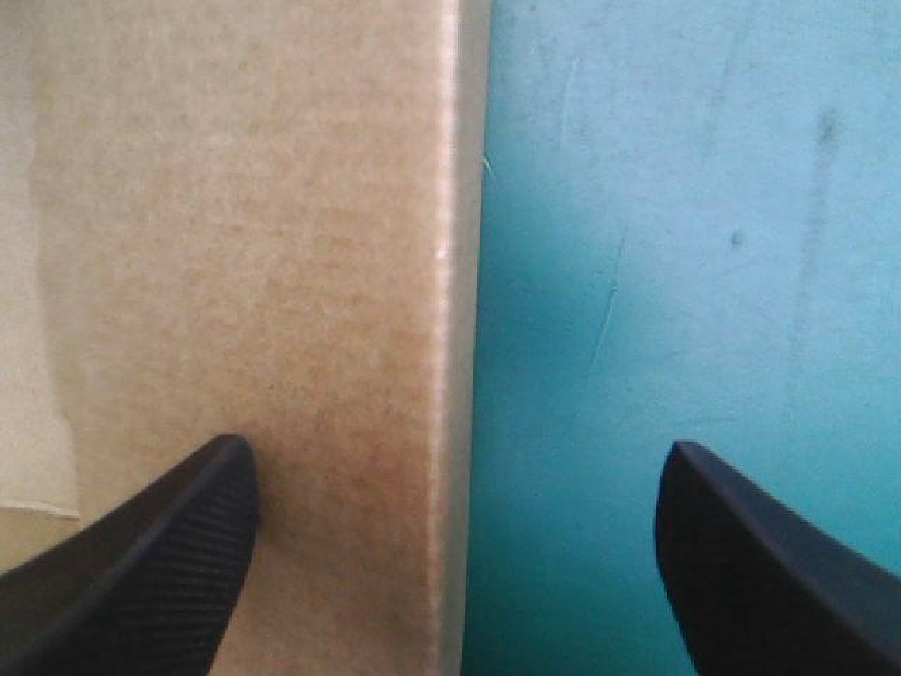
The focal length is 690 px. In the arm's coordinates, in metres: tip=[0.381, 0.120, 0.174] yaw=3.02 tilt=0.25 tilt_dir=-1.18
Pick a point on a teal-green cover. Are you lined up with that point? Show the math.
Teal-green cover: pixel (676, 211)
Going straight down, the gripper lands at: (488, 366)
Error right in the image: about 0.053 m
Error up in the image: about 0.048 m
Image right, in the arm's axes = (cos(yaw), sin(yaw)) = (cos(3.02), sin(3.02)) = (-0.993, 0.121)
Image up, in the arm's axes = (-sin(yaw), cos(yaw)) = (-0.121, -0.993)
Move = error right * image right + error up * image up = 0.053 * (-0.993, 0.121) + 0.048 * (-0.121, -0.993) = (-0.058, -0.041) m
New position = tip + move = (0.381, 0.120) + (-0.058, -0.041) = (0.323, 0.079) m
Length of the move = sqrt((-0.058)^2 + (-0.041)^2) = 0.071 m
Lined up (within 0.02 m)? 0.071 >= 0.02, so no
